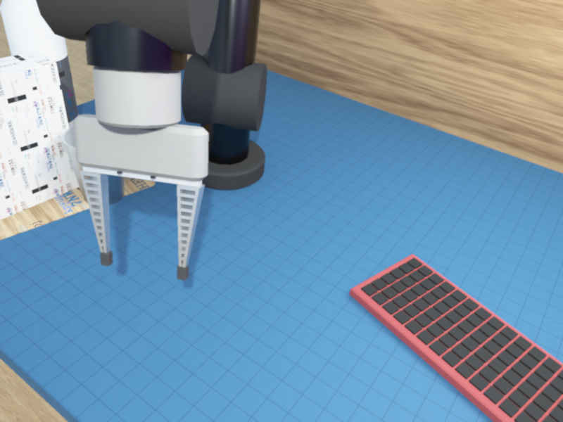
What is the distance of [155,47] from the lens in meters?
0.388

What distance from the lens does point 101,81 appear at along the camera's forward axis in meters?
0.401

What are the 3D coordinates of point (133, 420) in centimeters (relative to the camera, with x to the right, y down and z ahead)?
(-15.1, 21.3, 49.6)

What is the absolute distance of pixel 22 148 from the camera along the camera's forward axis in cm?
69.9

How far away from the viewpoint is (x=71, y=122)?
89.8cm

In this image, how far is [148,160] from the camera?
43.7 centimetres

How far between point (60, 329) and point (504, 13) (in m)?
0.916

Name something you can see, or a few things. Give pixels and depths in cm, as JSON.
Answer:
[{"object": "keyboard", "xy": [466, 342], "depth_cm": 59.2}]

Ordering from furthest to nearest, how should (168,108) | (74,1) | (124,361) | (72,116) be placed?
1. (72,116)
2. (124,361)
3. (168,108)
4. (74,1)

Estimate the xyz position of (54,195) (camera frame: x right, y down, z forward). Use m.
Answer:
(-0.361, -0.025, 0.775)

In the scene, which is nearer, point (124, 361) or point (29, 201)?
point (124, 361)

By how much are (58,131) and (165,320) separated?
1.125ft

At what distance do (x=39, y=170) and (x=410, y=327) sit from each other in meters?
0.579

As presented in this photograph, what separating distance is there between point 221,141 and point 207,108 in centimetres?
6.5

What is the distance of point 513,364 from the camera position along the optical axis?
576 mm

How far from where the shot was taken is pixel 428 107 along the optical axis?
1.087m

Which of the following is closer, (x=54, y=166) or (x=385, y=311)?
(x=385, y=311)

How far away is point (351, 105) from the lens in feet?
3.806
